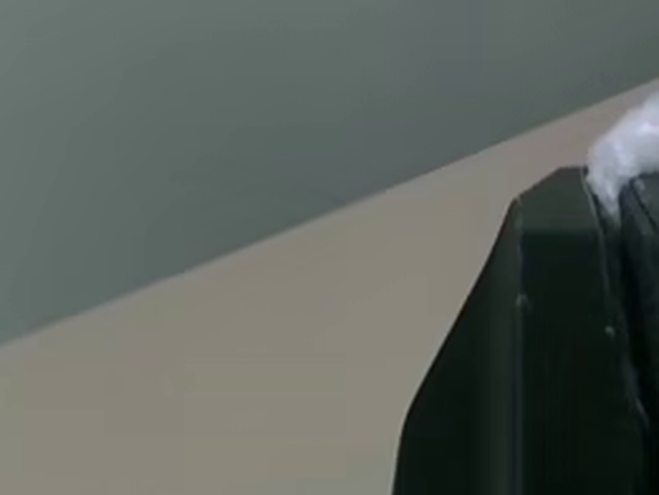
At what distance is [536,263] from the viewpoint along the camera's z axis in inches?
3.07

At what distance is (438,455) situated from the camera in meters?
0.07

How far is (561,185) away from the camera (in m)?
0.09

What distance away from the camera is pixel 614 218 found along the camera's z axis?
0.280 feet

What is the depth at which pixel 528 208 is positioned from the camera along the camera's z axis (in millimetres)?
85

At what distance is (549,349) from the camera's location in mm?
69

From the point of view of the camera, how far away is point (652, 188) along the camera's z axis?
0.271 feet

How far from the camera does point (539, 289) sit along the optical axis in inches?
2.97
